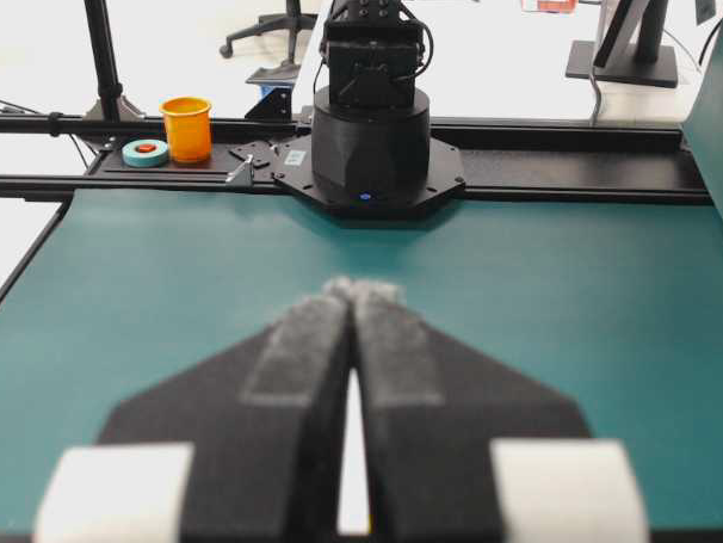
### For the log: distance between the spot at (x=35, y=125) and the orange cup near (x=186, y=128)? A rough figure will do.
~24 centimetres

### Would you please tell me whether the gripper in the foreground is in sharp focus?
No, it's blurry.

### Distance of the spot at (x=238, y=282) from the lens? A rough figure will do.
Close to 68 centimetres.

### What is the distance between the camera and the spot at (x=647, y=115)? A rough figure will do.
Roughly 104 centimetres.

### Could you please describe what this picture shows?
A gripper with dark fingers is held over an empty green work surface, with a black robot base, an orange cup and a roll of tape along the far edge.

